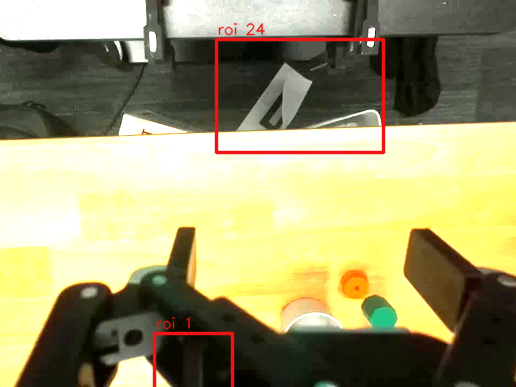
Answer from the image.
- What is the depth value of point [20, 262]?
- Measured from the camera, point [20, 262] is 529 millimeters away.
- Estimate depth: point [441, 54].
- In this image, the depth of point [441, 54] is roughly 1389 millimeters.
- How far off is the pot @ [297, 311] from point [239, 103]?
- Point [239, 103] and the pot @ [297, 311] sit about 918 millimeters from each other.
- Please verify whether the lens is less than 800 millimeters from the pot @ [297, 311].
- yep
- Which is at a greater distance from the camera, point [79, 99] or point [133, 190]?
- Of point [79, 99] and point [133, 190], the more distant from the viewpoint is point [79, 99].
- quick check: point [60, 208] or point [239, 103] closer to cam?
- Between point [60, 208] and point [239, 103], the one more in the foreground is point [60, 208].
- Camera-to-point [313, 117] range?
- In this image, the depth of point [313, 117] is roughly 1374 millimeters.
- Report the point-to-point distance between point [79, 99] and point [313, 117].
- The actual distance between point [79, 99] and point [313, 117] is close to 789 millimeters.
